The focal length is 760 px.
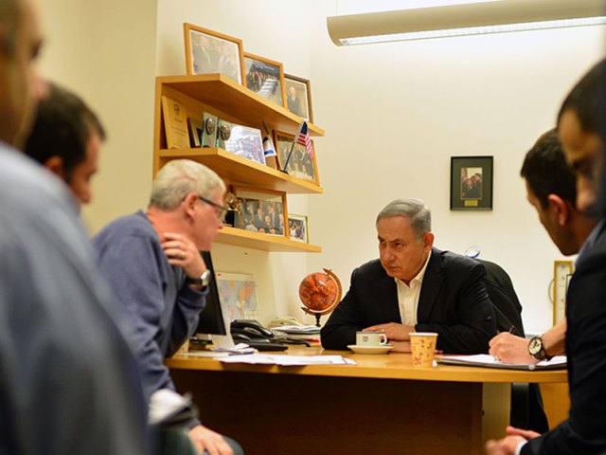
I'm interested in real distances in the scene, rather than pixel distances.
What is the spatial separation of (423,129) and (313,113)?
31.3 inches

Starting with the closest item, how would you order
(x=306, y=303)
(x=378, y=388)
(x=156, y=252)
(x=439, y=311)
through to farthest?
(x=156, y=252) < (x=378, y=388) < (x=439, y=311) < (x=306, y=303)

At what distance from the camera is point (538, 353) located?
243cm

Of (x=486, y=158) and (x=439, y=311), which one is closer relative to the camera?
(x=439, y=311)

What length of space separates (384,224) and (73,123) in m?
1.99

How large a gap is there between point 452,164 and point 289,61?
1.29 metres

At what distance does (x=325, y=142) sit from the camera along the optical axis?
5.37 m

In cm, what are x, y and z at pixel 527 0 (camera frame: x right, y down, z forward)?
(127, -128, 428)

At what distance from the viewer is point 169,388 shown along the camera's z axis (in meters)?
2.01

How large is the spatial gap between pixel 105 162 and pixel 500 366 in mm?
1863

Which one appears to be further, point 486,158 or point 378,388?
point 486,158

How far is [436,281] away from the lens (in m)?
3.24

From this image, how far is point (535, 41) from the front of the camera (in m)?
5.07

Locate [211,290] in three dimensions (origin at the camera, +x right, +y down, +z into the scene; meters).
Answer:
(-0.32, 0.22, 2.65)

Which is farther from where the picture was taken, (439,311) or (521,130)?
(521,130)

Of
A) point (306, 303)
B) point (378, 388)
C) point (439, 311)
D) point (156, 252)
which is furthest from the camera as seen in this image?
point (306, 303)

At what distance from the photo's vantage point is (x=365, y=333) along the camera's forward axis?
2.98m

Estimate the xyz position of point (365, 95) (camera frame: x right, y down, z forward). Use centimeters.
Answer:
(44, -93, 534)

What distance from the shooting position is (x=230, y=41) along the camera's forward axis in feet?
12.2

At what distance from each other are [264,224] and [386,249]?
92cm

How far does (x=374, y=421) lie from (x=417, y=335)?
17.0 inches

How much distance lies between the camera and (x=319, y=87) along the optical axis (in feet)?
17.8

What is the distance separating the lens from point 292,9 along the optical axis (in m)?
5.17
